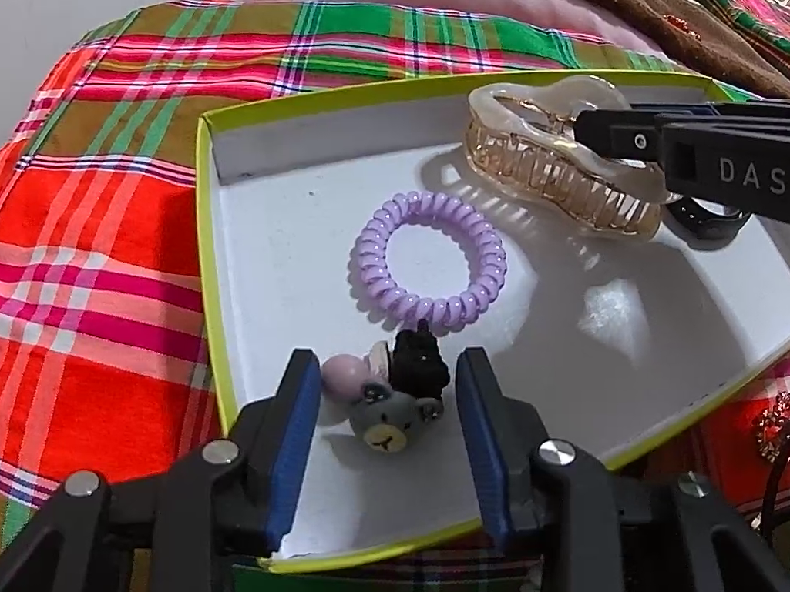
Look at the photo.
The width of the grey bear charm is 2.1cm.
